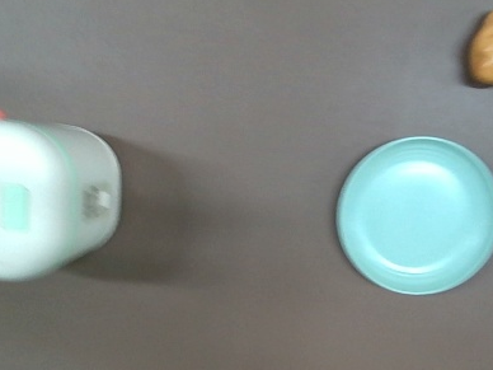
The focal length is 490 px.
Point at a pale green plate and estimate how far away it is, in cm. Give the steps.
Position in the image: (419, 214)
Edges: (419, 136), (419, 294)
Size in pixels = 294 - 136 = 158 px
Actual size: about 19.7 cm
Depth = focal length * actual size / size in pixels = 490 * 19.7 / 158 = 61.1 cm
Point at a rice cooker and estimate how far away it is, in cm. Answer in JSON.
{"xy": [3, 198], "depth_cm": 45.7}
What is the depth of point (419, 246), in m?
0.61
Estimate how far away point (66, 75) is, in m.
0.61
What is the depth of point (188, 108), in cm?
61.3
